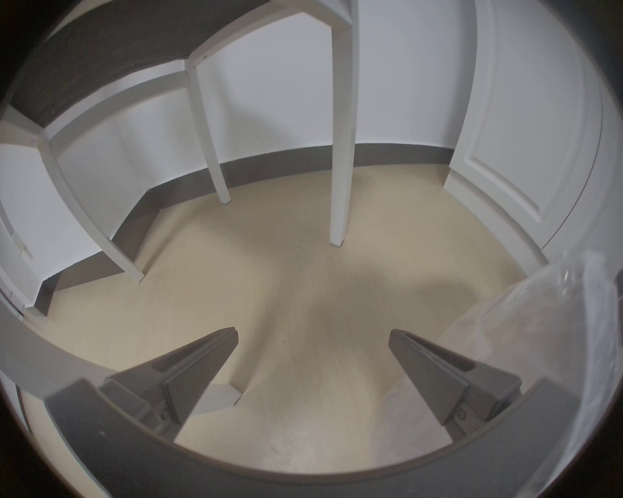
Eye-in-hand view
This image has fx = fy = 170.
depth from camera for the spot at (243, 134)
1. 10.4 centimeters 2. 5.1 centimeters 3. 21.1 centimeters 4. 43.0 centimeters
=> 4
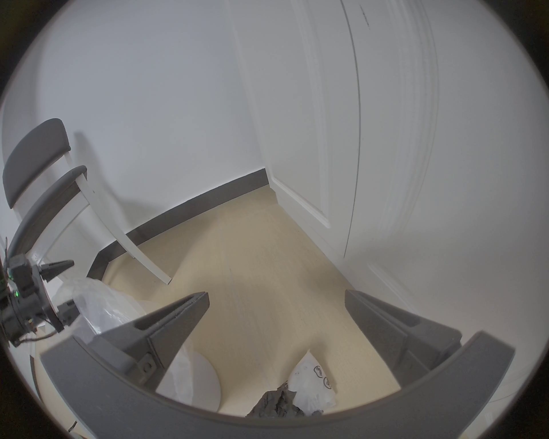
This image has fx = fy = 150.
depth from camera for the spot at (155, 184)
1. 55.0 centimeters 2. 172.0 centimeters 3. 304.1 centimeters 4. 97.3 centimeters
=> 1
